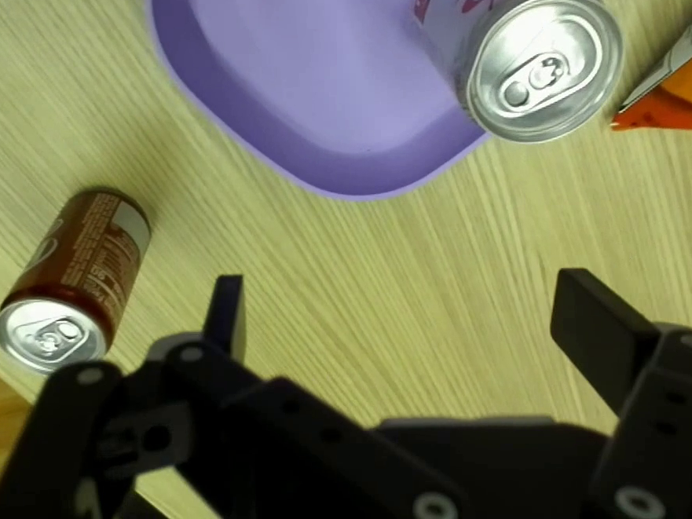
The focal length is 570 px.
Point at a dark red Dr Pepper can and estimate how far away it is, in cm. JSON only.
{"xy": [86, 261], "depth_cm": 29.6}
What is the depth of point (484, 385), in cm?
45.1
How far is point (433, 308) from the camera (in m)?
0.407
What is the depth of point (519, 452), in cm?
8.6
